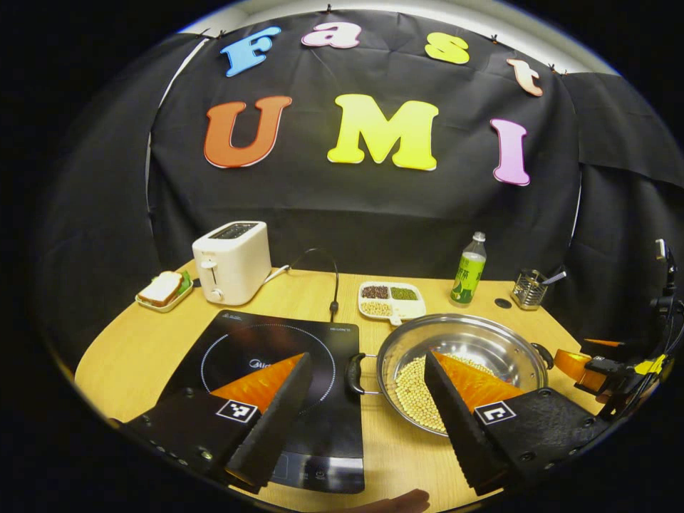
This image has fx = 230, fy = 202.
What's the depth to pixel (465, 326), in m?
0.322 m
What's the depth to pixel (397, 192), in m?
0.664 m
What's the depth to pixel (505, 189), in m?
0.587 m
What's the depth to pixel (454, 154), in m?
0.593 m
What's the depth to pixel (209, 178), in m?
0.627 m
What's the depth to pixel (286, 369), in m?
0.121 m
